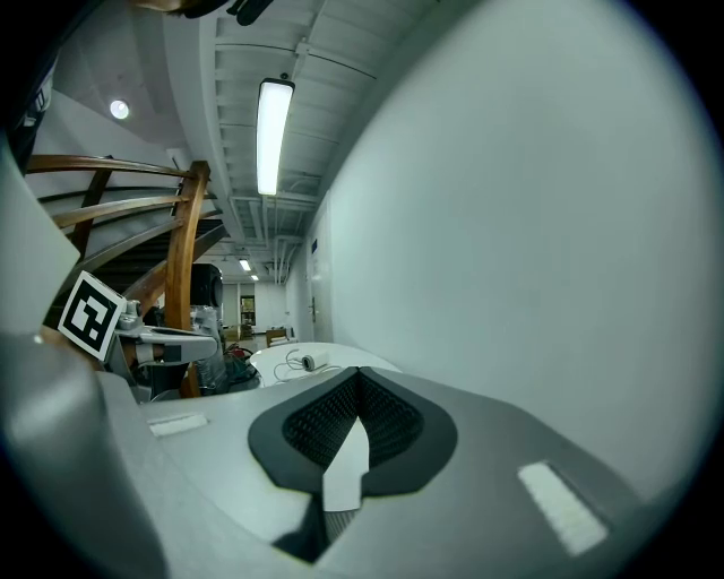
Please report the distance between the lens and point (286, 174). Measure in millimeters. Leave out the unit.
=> 1600
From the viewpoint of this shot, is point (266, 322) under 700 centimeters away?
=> Yes
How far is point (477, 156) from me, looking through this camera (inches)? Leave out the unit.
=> 13.7
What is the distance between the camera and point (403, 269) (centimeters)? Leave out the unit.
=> 65.9
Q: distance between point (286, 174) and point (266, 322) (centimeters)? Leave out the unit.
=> 350.9
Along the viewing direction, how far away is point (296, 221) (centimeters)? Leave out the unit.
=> 238.9
